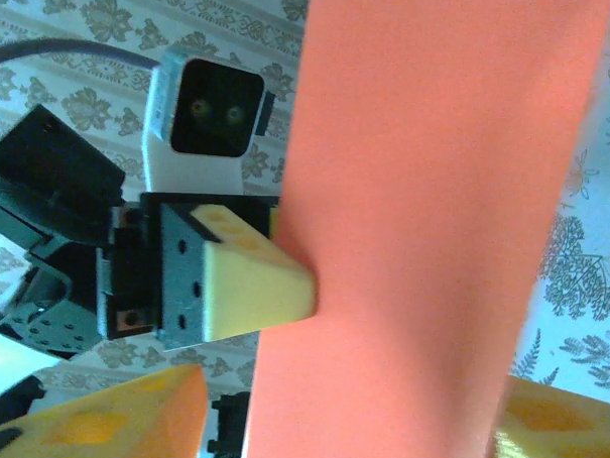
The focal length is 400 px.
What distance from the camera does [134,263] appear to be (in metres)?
0.168

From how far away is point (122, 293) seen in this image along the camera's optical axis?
16.6cm

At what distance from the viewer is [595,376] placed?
229 mm

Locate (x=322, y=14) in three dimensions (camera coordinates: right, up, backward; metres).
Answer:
(0.005, 0.068, -0.124)

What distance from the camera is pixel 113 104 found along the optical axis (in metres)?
0.634

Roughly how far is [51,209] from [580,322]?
1.048 feet

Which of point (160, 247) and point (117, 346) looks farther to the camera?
point (117, 346)

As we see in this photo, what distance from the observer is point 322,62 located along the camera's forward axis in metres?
0.124

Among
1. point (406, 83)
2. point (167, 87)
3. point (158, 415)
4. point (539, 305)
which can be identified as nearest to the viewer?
point (158, 415)

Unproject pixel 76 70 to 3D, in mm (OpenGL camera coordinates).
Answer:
(-353, 245, -609)

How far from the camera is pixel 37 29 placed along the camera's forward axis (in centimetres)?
59.1

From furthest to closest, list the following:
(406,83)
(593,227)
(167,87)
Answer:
(593,227)
(167,87)
(406,83)

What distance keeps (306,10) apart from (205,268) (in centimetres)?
66.4

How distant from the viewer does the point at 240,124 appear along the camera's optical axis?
0.613 ft

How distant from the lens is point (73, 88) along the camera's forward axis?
24.13 inches

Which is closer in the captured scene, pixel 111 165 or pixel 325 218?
pixel 325 218

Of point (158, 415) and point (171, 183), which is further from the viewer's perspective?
point (171, 183)

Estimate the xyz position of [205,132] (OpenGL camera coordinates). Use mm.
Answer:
(-45, 44, -179)

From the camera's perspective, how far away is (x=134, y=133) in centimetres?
65.4

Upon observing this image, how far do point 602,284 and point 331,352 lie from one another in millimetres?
210

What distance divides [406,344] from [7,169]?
20.4cm

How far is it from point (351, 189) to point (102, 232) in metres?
0.168

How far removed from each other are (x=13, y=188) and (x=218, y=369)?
69.3 centimetres
